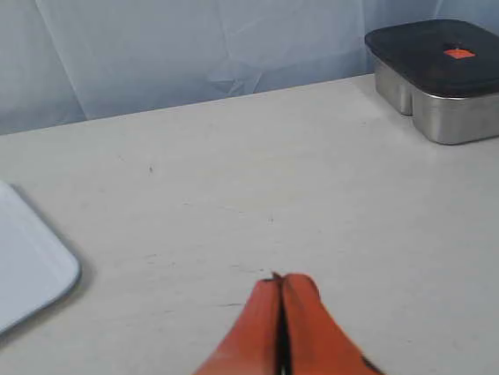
Trimming one side off the image so that the dark lid stays in, which side goes, the left or right?
left
If this photo were mirrored left to right, would the dark lid end up on the right half?
no
Is it true that the part of the tray @ 30,270 is anywhere but the left half of the image?
no
Starting at the middle of the photo, does the path to the tray @ 30,270 head away from or towards the left border?
towards
